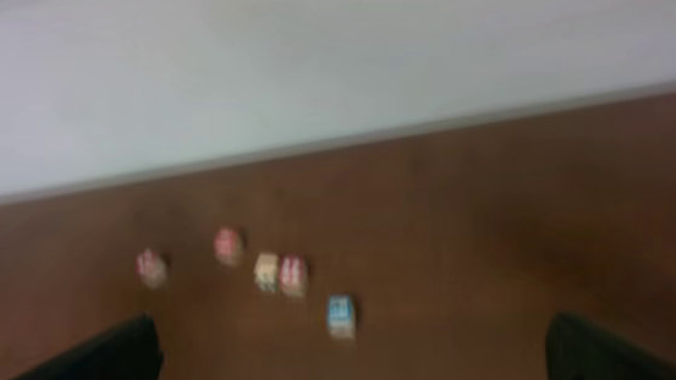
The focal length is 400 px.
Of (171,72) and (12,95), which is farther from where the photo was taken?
(12,95)

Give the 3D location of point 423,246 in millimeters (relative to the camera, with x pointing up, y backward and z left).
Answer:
(-80, -559, -121)

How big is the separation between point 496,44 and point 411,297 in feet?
1.321

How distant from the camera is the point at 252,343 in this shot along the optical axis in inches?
21.01

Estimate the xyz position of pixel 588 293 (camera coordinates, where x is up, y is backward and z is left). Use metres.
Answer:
(-0.124, -0.462, -0.299)

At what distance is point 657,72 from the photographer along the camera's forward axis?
2.040 ft

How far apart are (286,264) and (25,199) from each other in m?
0.702

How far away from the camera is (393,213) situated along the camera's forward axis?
60.7 cm

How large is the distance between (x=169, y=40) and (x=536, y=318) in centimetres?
65.8

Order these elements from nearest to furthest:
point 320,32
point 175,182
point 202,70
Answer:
point 320,32 < point 202,70 < point 175,182

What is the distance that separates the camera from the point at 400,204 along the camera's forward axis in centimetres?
61.3

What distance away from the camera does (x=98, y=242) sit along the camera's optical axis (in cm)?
73.3

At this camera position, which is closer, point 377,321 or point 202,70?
point 377,321

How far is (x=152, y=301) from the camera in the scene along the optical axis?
0.620 metres

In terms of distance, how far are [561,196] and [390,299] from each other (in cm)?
28.3

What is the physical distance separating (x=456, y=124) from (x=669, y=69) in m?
0.336

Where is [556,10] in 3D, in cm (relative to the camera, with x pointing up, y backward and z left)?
(25.8, -56.2, -31.4)

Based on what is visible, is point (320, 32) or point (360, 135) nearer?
point (320, 32)

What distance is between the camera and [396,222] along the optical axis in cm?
59.4

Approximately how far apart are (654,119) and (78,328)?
3.109ft

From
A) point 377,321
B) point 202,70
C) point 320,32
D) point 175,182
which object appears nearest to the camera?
point 377,321

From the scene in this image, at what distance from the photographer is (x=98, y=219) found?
776 millimetres

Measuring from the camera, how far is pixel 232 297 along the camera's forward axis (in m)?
0.587
